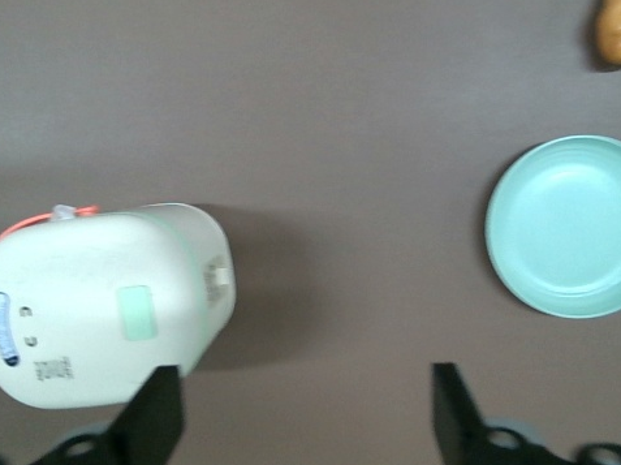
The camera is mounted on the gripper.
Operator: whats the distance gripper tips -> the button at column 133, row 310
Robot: 29.8cm.
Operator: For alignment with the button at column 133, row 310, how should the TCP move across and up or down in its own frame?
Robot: Left: 16.1cm; down: 7.2cm.
